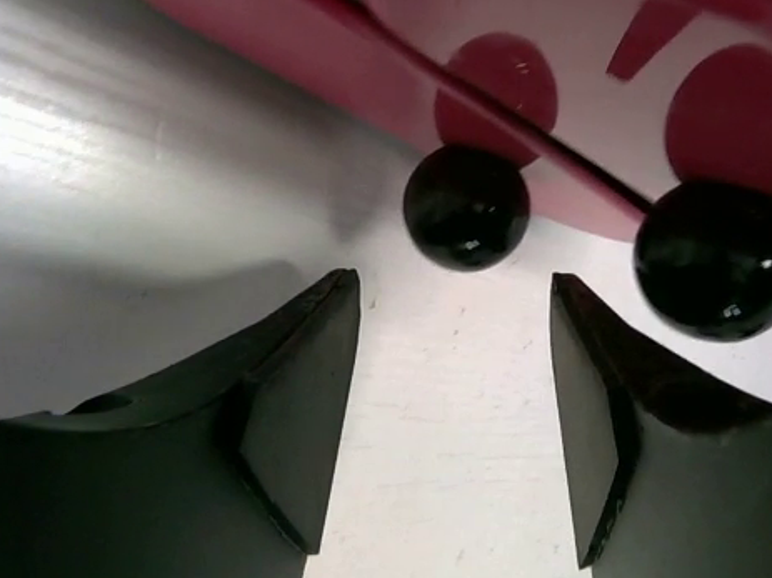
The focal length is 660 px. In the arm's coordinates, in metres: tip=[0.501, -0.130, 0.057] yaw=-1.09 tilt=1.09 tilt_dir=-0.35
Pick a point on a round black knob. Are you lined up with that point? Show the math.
Round black knob: at (467, 209)
Spot straight below the gripper: (452, 286)
Offset right in the picture ~ 0.003 m
Offset up in the picture ~ 0.017 m
Picture right, in the arm's axes = (cos(yaw), sin(yaw)) = (cos(-1.09), sin(-1.09)) = (0.462, -0.887)
Picture up, in the arm's axes = (-sin(yaw), cos(yaw)) = (0.887, 0.462)
Move = offset right * picture right + offset up * picture up = 0.003 * (0.462, -0.887) + 0.017 * (0.887, 0.462) = (0.016, 0.005) m
Goal = tip + move = (0.501, -0.130) + (0.016, 0.005) = (0.517, -0.125) m
Length of the move = sqrt(0.016**2 + 0.005**2) = 0.017 m
Lined up (within 0.02 m)? 0.017 < 0.02, so yes
